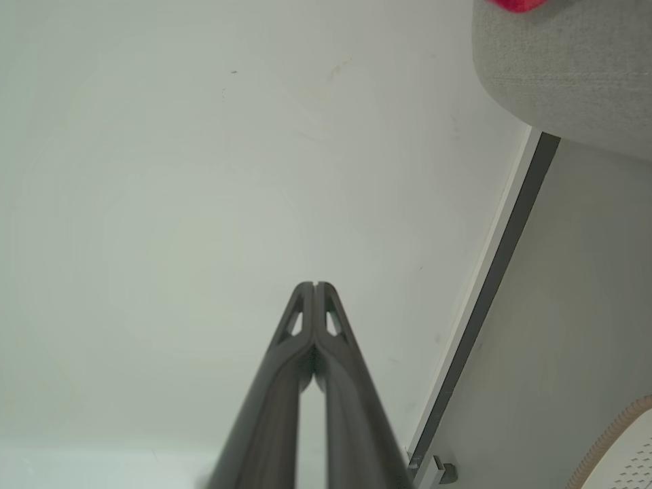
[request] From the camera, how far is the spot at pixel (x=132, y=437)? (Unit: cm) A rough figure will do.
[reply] 89cm
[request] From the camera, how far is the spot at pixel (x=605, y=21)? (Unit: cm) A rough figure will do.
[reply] 18cm
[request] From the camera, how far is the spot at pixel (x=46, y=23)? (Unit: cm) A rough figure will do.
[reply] 48cm
